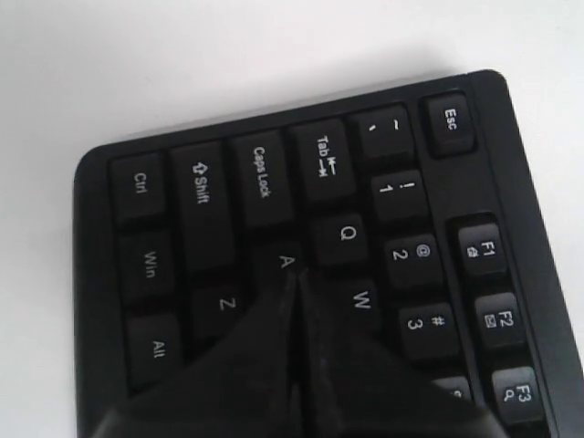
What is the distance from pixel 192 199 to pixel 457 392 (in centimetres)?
9.0

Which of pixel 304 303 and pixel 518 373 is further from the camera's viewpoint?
pixel 518 373

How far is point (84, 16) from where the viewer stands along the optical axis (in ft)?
0.54

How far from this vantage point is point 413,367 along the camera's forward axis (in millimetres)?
121

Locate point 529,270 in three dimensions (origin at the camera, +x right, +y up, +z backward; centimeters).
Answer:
(6.5, -1.9, -12.4)

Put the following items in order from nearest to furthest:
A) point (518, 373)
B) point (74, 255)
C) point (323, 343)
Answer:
point (323, 343) → point (518, 373) → point (74, 255)

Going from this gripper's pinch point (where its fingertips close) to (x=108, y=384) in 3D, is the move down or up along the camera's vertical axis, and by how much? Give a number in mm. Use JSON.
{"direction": "down", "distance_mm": 19}

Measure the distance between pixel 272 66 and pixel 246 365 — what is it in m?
0.12

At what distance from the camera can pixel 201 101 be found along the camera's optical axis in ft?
0.52

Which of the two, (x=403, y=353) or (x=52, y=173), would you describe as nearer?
(x=403, y=353)

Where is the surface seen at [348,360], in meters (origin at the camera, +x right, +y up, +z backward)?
(0.009, -0.026, -0.072)

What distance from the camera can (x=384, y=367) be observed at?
7.0 centimetres

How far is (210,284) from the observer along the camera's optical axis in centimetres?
13.0

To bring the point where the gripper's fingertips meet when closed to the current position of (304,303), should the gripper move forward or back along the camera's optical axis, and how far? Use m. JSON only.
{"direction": "back", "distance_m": 0.024}

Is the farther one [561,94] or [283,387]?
[561,94]

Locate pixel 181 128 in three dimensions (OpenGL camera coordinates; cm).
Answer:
(-3.8, 2.5, -15.7)

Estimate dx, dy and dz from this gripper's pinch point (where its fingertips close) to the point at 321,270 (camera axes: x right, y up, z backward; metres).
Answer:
(0.007, 0.014, -0.008)

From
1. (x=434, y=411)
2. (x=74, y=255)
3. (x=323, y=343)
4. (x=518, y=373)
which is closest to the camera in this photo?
(x=434, y=411)

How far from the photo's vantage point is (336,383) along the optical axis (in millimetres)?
64

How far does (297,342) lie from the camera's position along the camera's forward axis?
0.330 ft

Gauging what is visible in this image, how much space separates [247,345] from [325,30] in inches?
4.71

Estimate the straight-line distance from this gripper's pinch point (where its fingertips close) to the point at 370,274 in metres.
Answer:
0.03

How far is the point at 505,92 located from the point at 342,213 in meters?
0.06

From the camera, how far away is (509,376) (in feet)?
0.39

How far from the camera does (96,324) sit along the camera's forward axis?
5.26 inches

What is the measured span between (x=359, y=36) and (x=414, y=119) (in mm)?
43
